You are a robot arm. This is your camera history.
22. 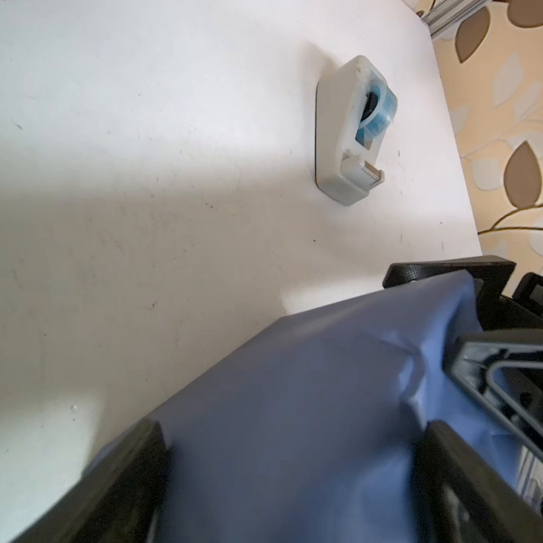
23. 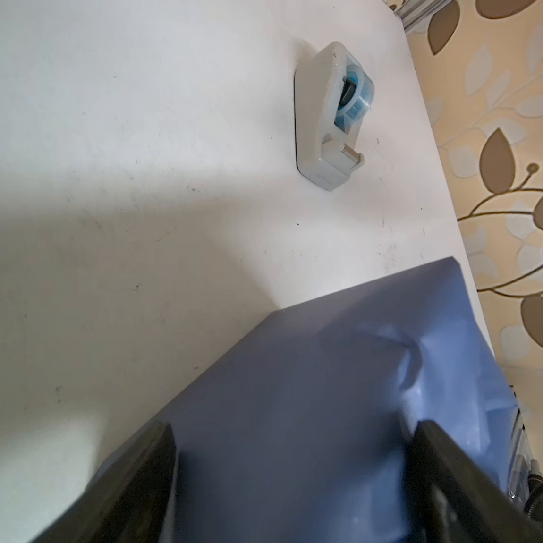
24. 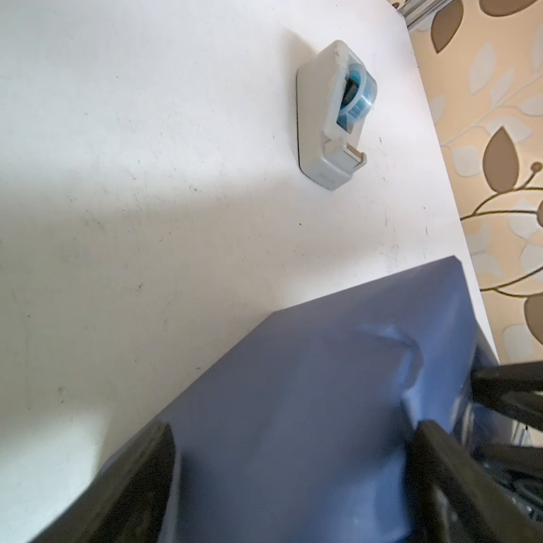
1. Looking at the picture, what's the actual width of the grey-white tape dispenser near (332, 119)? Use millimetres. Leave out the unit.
64
